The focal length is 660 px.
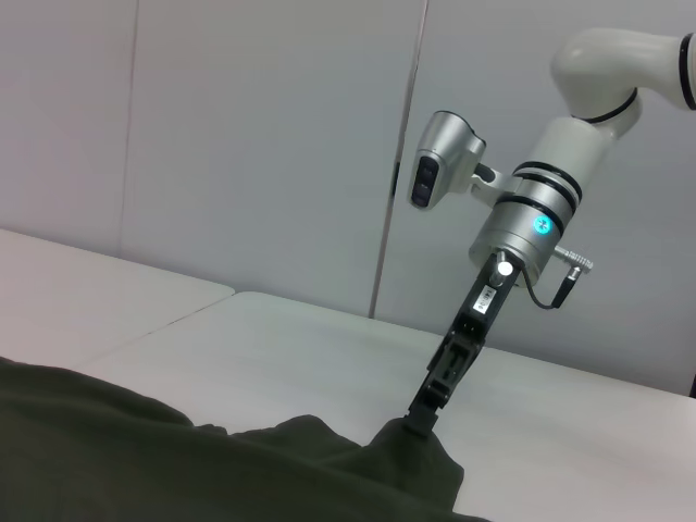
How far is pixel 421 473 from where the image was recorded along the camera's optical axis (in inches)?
18.20

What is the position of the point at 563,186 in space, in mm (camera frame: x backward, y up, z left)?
(-499, 59, -167)

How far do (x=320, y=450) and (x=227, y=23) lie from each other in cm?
56.1

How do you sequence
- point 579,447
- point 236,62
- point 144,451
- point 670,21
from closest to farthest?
1. point 144,451
2. point 579,447
3. point 670,21
4. point 236,62

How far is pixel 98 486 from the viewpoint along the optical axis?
40.1 centimetres

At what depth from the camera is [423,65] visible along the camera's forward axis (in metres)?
0.76

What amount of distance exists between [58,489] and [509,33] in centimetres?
62.3

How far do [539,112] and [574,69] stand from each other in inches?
9.19

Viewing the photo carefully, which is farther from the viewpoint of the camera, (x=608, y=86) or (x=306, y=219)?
(x=306, y=219)

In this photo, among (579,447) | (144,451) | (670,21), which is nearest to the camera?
(144,451)

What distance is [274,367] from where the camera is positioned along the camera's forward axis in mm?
626

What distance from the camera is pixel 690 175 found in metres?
0.71

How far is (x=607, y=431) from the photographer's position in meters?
0.60

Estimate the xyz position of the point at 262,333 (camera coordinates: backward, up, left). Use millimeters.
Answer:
(-710, -74, 83)

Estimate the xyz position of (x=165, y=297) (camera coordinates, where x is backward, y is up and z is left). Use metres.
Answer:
(-0.775, -0.038, 0.204)

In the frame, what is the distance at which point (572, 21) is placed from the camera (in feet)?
2.35

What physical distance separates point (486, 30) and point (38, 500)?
24.69 inches

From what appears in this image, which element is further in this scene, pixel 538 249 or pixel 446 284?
pixel 446 284

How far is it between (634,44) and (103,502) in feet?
1.54

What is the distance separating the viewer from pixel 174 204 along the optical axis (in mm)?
877

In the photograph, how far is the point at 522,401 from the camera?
0.64m

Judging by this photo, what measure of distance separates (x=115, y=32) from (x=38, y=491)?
0.64m

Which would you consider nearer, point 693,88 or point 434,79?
point 693,88
